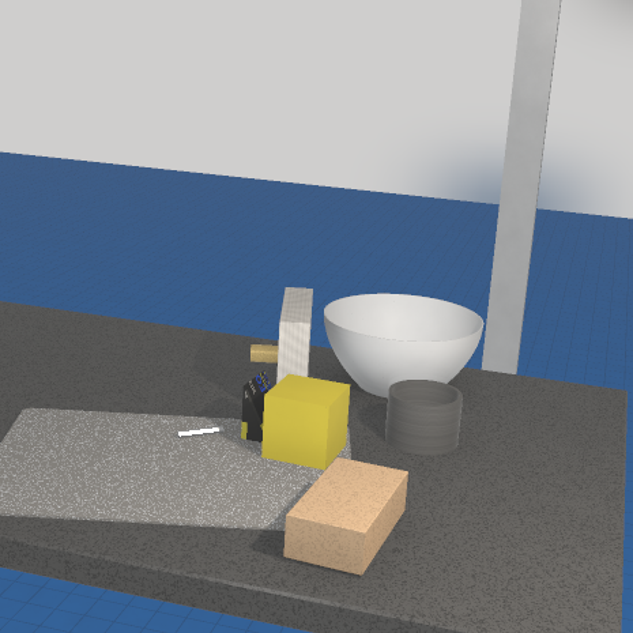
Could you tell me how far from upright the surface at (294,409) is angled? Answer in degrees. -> 1 deg
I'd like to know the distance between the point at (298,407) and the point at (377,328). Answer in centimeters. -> 29.9 cm
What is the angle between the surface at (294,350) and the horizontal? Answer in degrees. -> 90 deg
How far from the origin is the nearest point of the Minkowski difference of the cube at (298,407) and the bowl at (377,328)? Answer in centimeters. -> 9.9 cm
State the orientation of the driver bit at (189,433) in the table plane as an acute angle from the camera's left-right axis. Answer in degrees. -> 25 deg
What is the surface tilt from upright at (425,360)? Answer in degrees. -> 18 deg
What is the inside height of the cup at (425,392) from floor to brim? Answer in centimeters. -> 4.2 cm
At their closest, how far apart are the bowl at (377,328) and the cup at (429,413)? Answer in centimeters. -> 3.2 cm
